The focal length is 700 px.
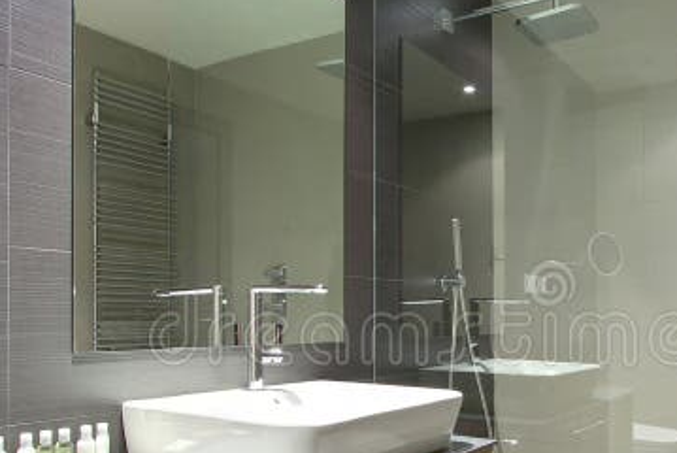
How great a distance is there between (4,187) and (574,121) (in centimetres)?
157

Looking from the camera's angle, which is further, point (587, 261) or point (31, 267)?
point (587, 261)

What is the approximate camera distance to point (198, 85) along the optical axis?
1.86m

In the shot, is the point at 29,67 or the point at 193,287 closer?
the point at 29,67

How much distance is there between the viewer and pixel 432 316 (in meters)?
2.35

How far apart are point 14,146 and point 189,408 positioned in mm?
606

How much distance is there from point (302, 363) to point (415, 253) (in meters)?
0.60

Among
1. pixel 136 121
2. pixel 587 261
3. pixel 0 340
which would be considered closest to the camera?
pixel 0 340

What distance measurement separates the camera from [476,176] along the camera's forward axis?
7.72 feet

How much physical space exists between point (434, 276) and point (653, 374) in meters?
0.78

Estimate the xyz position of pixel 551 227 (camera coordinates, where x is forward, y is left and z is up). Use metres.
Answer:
(2.16, -0.68, 0.00)

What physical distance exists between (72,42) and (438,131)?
4.08 feet

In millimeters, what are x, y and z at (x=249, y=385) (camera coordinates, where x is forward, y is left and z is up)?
(1839, 224, -422)

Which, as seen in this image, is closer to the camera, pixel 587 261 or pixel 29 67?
pixel 29 67

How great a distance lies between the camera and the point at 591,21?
2.15m

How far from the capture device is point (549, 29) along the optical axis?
2.24m

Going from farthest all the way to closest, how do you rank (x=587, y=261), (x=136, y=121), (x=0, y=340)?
(x=587, y=261), (x=136, y=121), (x=0, y=340)

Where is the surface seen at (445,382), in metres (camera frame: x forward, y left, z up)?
(2.31, -0.37, -0.53)

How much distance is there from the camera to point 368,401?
180cm

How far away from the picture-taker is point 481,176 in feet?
7.68

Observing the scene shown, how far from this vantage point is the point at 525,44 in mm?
2287

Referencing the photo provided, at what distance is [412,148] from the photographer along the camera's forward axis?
8.10 ft

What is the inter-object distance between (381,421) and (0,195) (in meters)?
0.84
